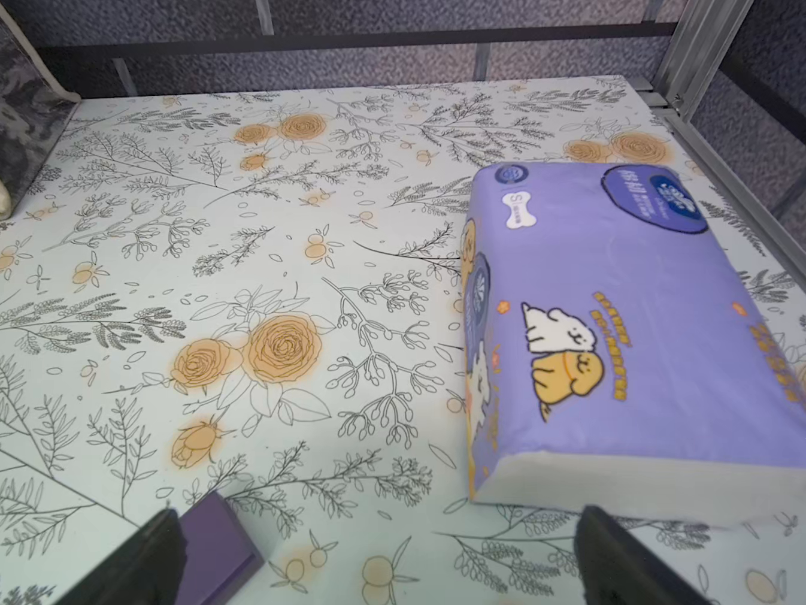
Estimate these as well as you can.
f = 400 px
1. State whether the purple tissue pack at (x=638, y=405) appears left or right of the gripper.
For the purple tissue pack at (x=638, y=405), it's right.
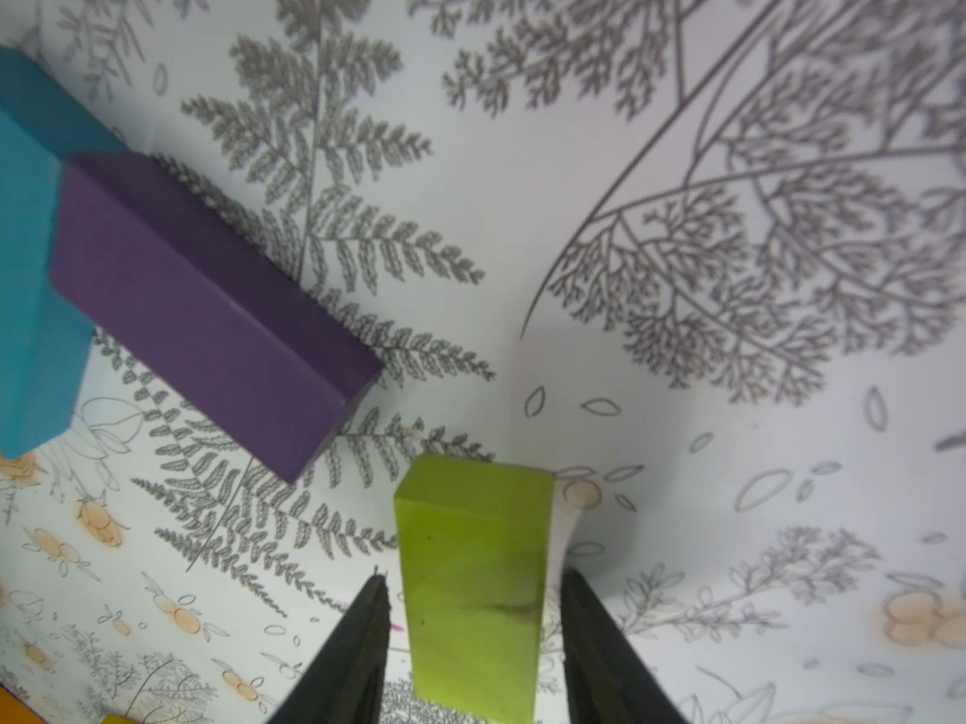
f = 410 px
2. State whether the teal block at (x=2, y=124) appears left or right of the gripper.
For the teal block at (x=2, y=124), it's left.
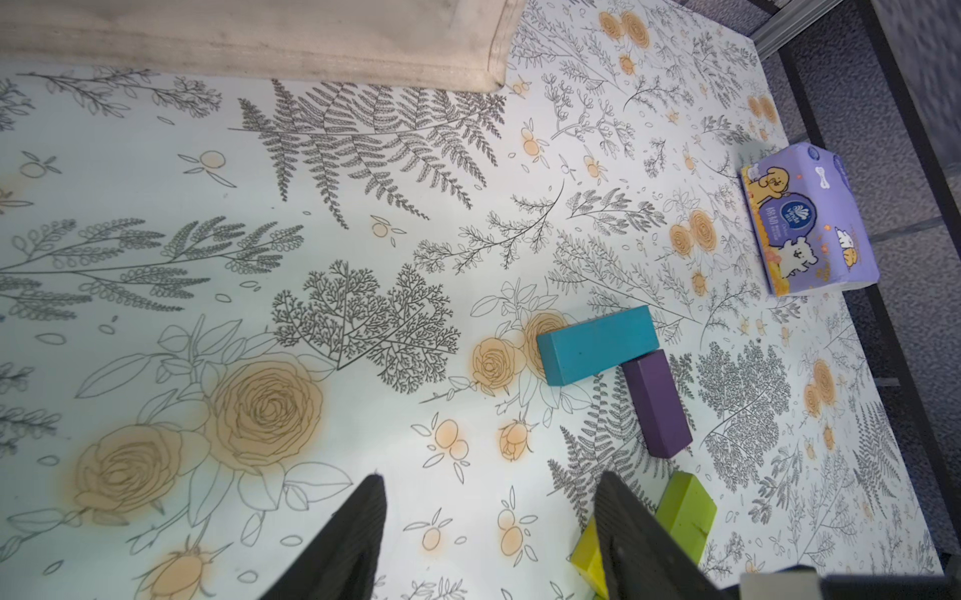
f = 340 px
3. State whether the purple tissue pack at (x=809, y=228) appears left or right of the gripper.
For the purple tissue pack at (x=809, y=228), it's right.
